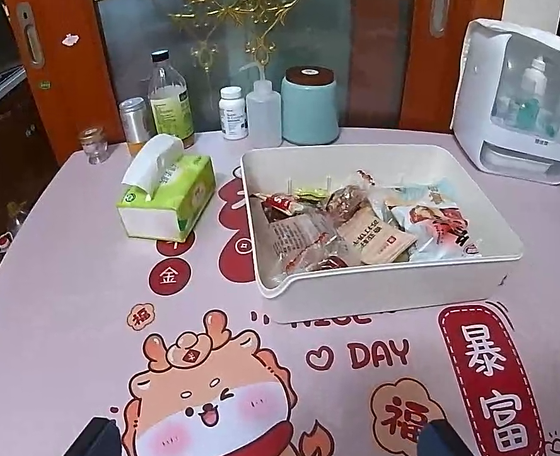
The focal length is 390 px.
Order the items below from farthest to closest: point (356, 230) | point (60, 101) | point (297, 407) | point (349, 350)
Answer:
1. point (60, 101)
2. point (356, 230)
3. point (349, 350)
4. point (297, 407)

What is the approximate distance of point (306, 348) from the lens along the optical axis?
1.284 feet

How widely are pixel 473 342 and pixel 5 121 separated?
1893 millimetres

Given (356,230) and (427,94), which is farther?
(427,94)

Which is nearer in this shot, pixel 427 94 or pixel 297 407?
pixel 297 407

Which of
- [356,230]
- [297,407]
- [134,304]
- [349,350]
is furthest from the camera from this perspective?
[356,230]

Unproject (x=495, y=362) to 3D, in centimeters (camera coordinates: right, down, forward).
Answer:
(24.7, 13.8, 37.1)

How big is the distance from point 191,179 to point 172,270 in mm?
129

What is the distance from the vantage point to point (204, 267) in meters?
0.482

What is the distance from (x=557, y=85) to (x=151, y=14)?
75.7cm

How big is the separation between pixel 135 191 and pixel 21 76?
5.490 feet

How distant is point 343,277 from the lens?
367mm

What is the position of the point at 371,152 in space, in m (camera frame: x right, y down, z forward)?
(0.133, -0.114, 0.554)

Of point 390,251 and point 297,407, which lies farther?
point 390,251

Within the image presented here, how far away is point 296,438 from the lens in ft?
1.037

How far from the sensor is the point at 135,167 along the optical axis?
1.561ft

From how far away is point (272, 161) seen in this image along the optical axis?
21.35 inches

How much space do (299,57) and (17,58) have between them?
75.02 inches

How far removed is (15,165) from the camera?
1475 mm

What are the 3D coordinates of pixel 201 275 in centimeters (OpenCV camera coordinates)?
(-9.7, 5.8, 47.2)

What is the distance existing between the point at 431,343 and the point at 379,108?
56.8 cm

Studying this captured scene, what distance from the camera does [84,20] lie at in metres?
0.598

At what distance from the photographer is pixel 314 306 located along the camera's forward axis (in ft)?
1.291
